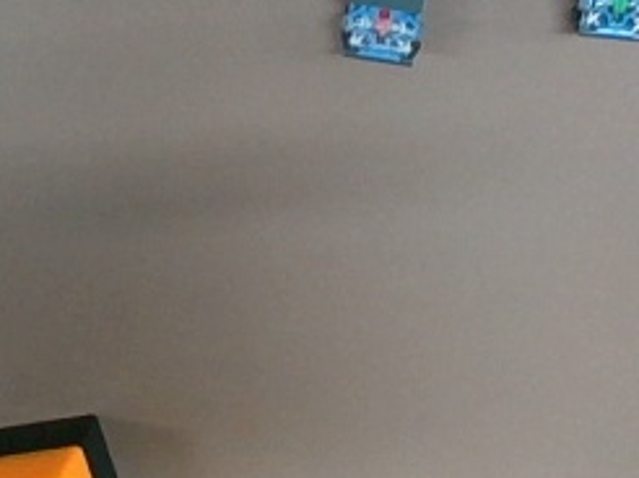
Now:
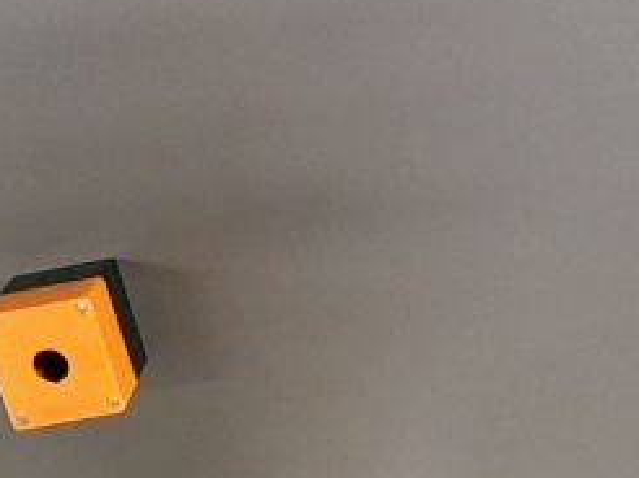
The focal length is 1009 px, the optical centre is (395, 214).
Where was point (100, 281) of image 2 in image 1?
[76, 451]
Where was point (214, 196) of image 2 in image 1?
[210, 352]
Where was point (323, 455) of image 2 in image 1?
out of view
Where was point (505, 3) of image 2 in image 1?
[554, 148]
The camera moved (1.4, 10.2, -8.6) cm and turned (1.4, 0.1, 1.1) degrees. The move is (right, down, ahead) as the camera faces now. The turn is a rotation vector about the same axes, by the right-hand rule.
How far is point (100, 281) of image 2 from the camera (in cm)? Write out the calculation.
In image 1: (76, 451)
Lens distortion: small
Without the rotation = (76, 451) rotated by (-1.4, -0.1, -1.1) degrees = (77, 483)
Parallax in y = 483 - 281 = 202 px
Pixels from centre = 483 - 214 = 269 px
Depth = (focal length · move down - pixels from centre · move ahead) / parallax = (1009 · 10.2 - 269 · (-8.6)) / 202 = (10291.8 - (-2313.4)) / 202 = 12605.2 / 202 = 62.4 cm
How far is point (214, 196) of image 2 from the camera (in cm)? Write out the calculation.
In image 1: (210, 352)
Lens distortion: small
Without the rotation = (210, 352) rotated by (-1.4, -0.1, -1.1) degrees = (210, 381)
Parallax in y = 381 - 196 = 185 px
Pixels from centre = 381 - 214 = 167 px
Depth = (focal length · move down - pixels from centre · move ahead) / parallax = (1009 · 10.2 - 167 · (-8.6)) / 185 = (10291.8 - (-1436.2)) / 185 = 11728 / 185 = 63.4 cm
